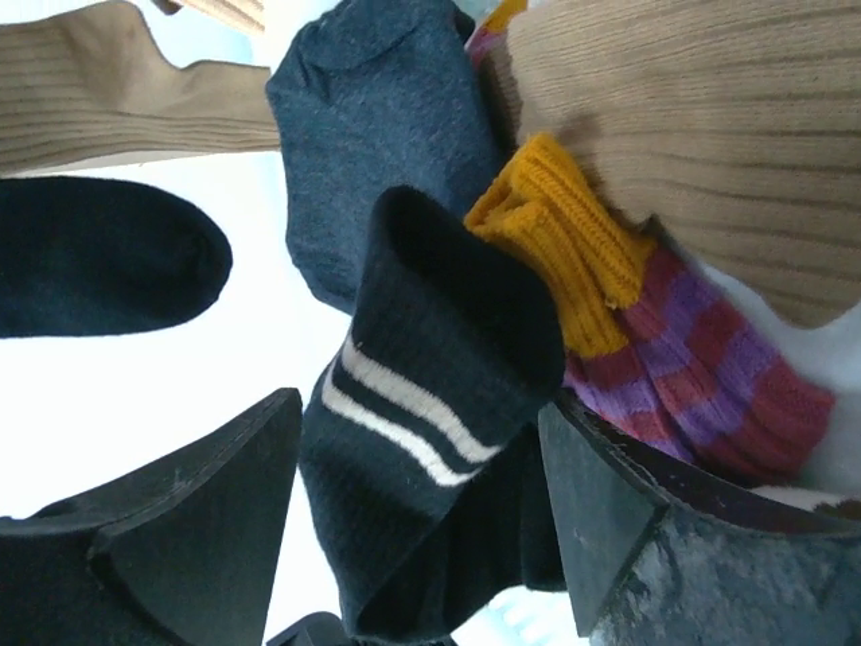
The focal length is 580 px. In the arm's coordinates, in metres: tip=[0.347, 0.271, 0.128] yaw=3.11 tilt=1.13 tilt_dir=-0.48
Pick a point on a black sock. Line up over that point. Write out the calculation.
Black sock: at (47, 256)
Going straight down, the gripper lands at: (420, 401)
Error right in the picture ≈ -0.196 m
Error up in the picture ≈ -0.006 m (measured parallel to the ground, though from here the point appears above the landing spot)
Picture right, in the arm's axes = (cos(yaw), sin(yaw)) = (cos(3.11), sin(3.11)) = (-1.000, 0.032)
Picture up, in the arm's axes = (-sin(yaw), cos(yaw)) = (-0.032, -1.000)
Move = error right · picture right + error up · picture up = -0.196 · (-1.000, 0.032) + (-0.006) · (-0.032, -1.000) = (0.196, 0.000) m
New position = tip + move = (0.347, 0.271) + (0.196, 0.000) = (0.543, 0.271) m
Length of the move = √(0.196² + 0.000²) = 0.196 m
Lined up before moving (within 0.02 m)? 0.196 ≥ 0.02, so no
